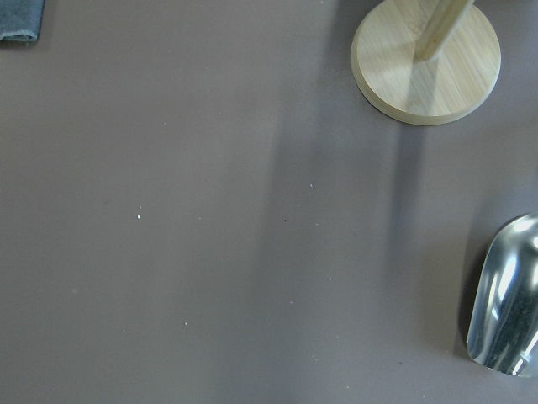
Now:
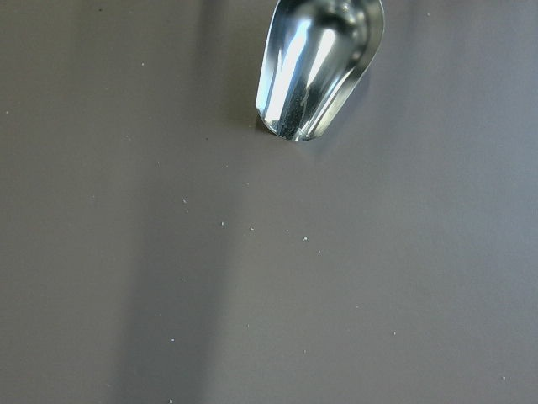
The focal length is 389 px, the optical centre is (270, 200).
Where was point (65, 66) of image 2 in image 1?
[249, 276]
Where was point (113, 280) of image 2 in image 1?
out of view
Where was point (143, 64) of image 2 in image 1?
[330, 278]
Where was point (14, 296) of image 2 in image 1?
out of view
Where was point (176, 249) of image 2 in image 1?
out of view
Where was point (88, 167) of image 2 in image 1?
[272, 388]
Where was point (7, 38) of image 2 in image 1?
[191, 244]
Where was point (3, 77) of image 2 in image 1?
[185, 284]
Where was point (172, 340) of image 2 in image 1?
out of view
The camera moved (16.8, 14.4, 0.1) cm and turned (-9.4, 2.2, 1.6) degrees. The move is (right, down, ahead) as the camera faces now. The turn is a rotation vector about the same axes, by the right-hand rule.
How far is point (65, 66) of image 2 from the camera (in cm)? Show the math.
Match in image 1: (249, 276)
Lens distortion: small
Corrected for the turn = (249, 276) rotated by (9.4, -2.2, -1.6) degrees = (236, 212)
Parallax in x = 236 − 65 = 171 px
Pixels from centre = 236 − 270 = -34 px
Depth = (focal length × move right − pixels from centre × move ahead) ÷ parallax = (389 × 16.8 − (-34) × 0.1) ÷ 171 = (6535.2 − (-3.4)) ÷ 171 = 6538.6 ÷ 171 = 38.2 cm
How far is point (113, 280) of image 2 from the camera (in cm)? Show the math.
Match in image 1: out of view, so can't triangulate
Depth by eye ≈ 37.3 cm
